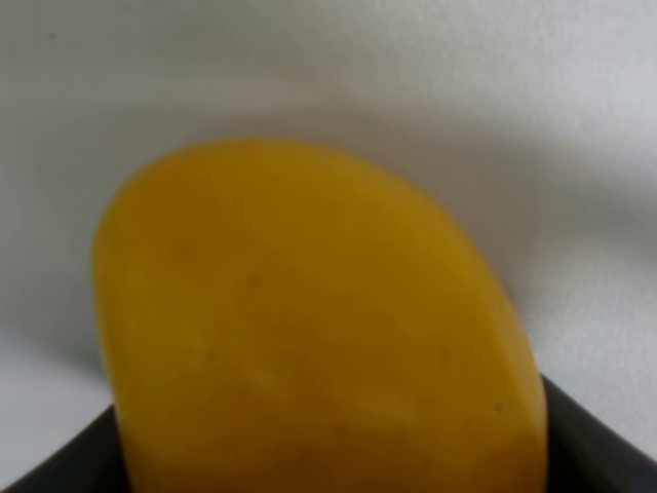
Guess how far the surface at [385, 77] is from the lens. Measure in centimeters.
Approximately 9.9 cm.
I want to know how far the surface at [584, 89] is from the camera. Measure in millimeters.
Approximately 97 mm.
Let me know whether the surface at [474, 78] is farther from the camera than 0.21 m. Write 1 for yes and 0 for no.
0
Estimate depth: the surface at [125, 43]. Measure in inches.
Approximately 3.9 in.
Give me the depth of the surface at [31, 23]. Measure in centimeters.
Approximately 9.9 cm.
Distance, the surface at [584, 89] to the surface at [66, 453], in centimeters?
Approximately 9.7 cm.
